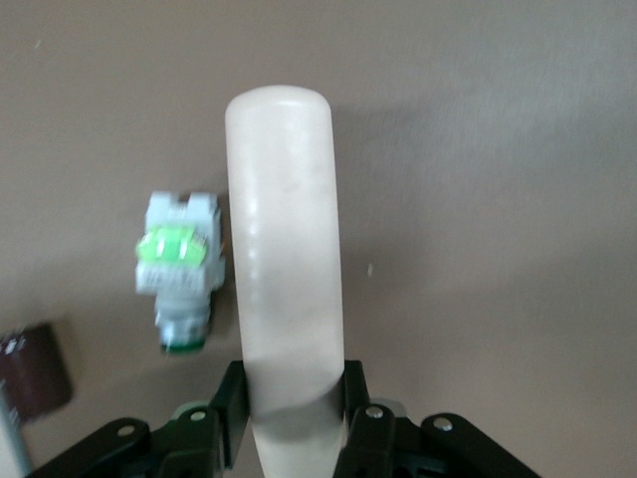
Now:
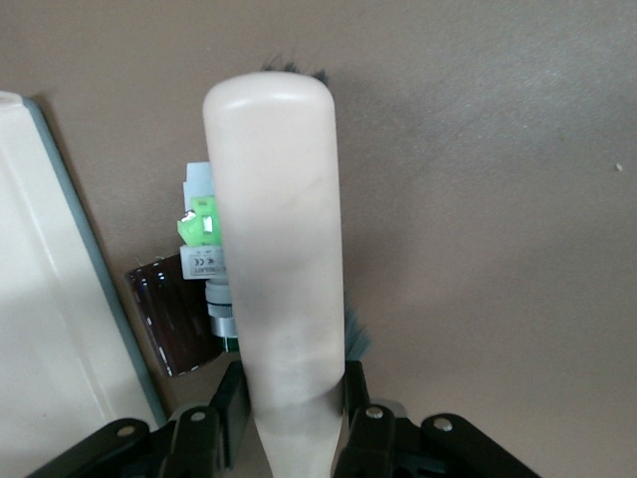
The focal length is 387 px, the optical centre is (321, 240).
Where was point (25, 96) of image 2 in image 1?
out of view
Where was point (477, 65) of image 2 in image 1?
hidden
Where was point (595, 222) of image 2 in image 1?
[354, 310]
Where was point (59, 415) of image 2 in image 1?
out of view
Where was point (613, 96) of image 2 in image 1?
[362, 213]
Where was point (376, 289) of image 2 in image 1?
[189, 355]
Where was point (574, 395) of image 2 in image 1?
hidden
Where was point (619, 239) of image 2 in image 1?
[373, 325]
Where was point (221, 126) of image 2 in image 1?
moved
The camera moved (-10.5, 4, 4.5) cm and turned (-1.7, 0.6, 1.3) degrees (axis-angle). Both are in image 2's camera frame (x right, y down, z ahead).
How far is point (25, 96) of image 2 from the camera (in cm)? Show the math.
In image 1: out of view, so can't triangulate
Estimated depth ≈ 19.0 cm
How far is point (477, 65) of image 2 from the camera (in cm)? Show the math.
In image 1: hidden, so can't triangulate
Estimated depth ≈ 16.6 cm
